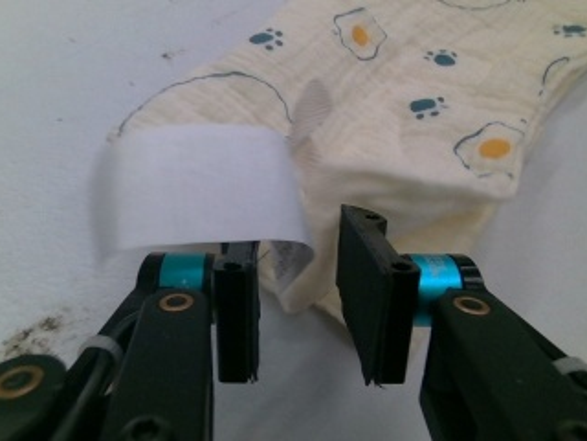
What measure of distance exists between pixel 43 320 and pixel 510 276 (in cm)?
16.2

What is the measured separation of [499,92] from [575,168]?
1.77 inches

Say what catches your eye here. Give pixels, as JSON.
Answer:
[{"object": "white label", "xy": [199, 193]}]

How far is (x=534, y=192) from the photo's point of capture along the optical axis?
0.17m

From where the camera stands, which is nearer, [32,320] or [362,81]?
[32,320]

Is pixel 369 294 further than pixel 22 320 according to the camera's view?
No

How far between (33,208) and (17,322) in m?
0.05

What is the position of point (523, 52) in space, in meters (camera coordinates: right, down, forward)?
(0.115, -0.084, 0.208)

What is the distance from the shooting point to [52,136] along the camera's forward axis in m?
0.17

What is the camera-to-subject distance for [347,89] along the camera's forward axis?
181mm

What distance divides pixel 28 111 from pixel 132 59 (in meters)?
0.06

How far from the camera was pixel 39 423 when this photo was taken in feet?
0.15

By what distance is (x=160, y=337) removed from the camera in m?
0.06

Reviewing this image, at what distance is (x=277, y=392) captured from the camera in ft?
0.39

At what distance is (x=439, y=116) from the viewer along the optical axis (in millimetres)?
172

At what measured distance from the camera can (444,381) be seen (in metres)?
0.07

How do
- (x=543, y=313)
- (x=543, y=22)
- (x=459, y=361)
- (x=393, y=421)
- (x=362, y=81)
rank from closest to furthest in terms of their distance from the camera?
(x=459, y=361) < (x=393, y=421) < (x=543, y=313) < (x=362, y=81) < (x=543, y=22)

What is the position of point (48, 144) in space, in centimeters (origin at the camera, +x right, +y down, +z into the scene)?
(-11.0, -3.4, 16.9)
